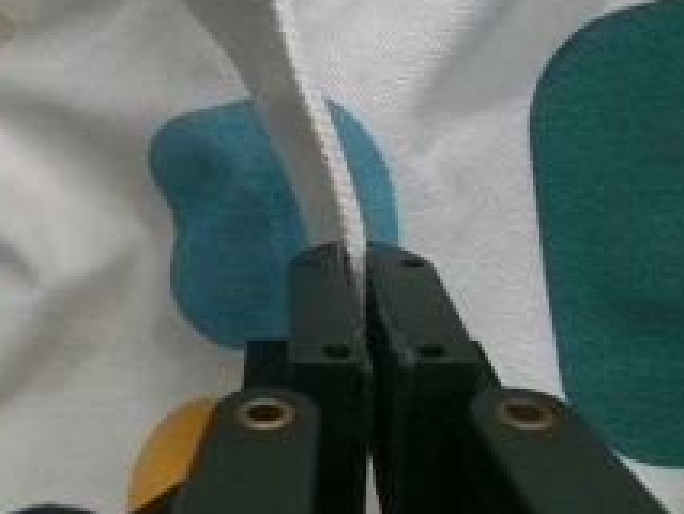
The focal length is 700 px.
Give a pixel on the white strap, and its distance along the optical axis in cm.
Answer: column 277, row 56, 10.8 centimetres
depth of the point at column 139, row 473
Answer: 17.5 centimetres
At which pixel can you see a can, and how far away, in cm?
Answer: I'd need a view that shows the can, and this one doesn't.
